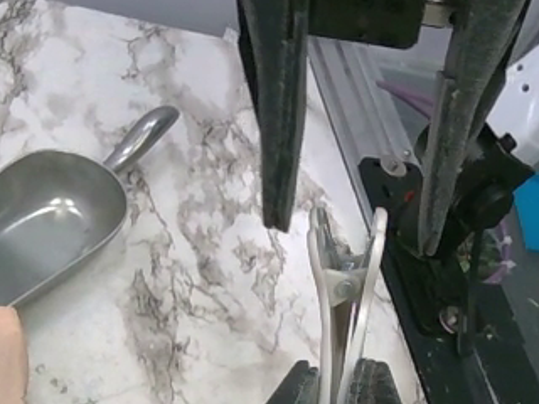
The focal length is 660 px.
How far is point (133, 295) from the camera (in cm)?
45.5
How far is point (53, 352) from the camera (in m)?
0.407
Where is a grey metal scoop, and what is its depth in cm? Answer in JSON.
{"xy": [51, 209], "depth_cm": 46.0}
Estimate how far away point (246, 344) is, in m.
0.475
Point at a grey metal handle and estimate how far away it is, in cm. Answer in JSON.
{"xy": [159, 118], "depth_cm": 49.6}
